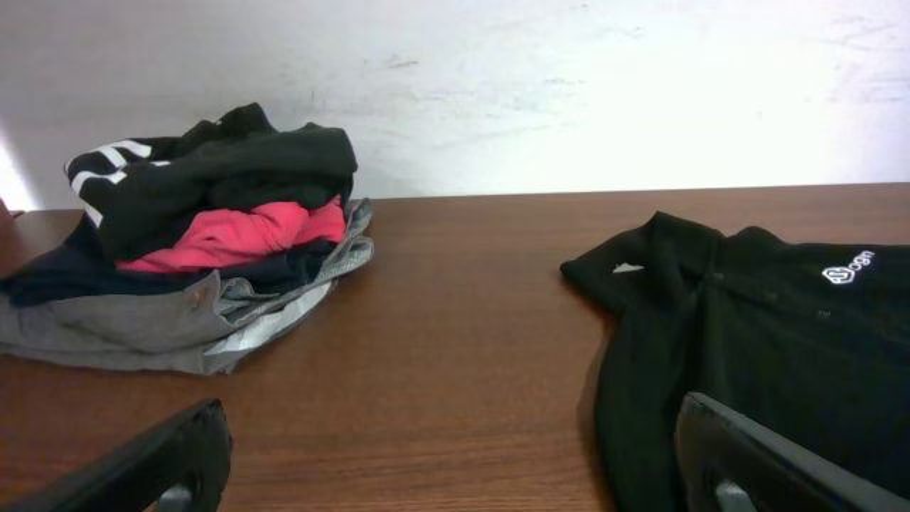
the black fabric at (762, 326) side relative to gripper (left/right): right
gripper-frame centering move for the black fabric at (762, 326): right by 0.247 m, down by 0.140 m
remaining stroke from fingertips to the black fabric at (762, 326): 0.236 m
